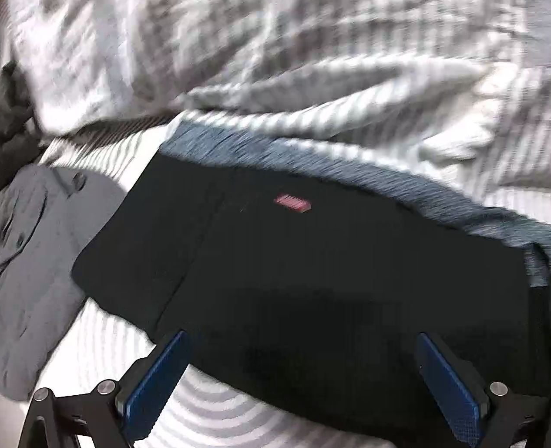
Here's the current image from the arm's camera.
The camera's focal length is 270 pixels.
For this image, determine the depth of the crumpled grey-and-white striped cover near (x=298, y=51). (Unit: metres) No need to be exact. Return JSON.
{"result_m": 0.20}
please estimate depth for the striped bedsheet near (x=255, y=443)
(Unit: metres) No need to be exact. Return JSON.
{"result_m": 0.16}
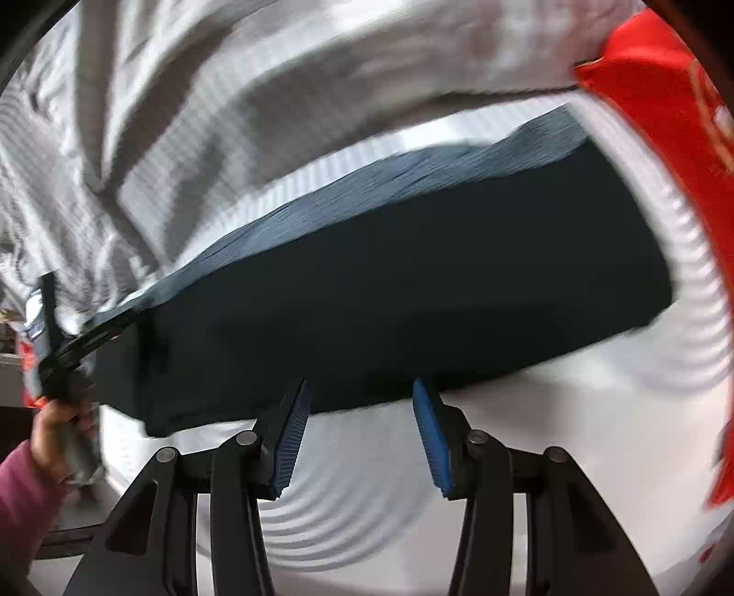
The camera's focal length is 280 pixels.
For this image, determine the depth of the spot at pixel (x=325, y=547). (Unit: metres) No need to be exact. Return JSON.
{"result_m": 0.16}
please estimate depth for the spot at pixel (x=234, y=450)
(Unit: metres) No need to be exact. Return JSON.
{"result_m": 0.07}
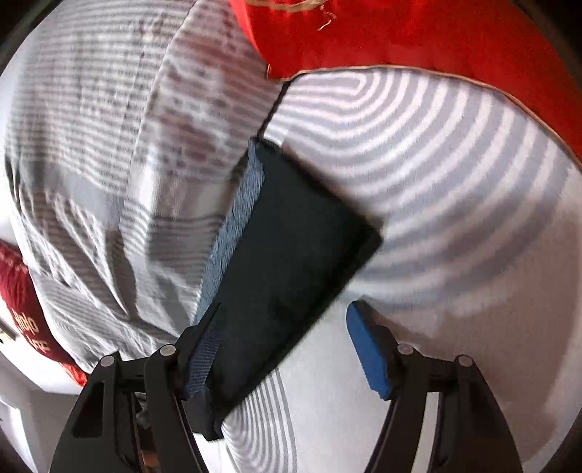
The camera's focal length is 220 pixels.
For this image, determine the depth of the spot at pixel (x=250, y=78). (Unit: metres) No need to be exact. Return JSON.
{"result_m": 0.21}
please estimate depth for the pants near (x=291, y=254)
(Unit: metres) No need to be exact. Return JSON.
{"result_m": 0.15}
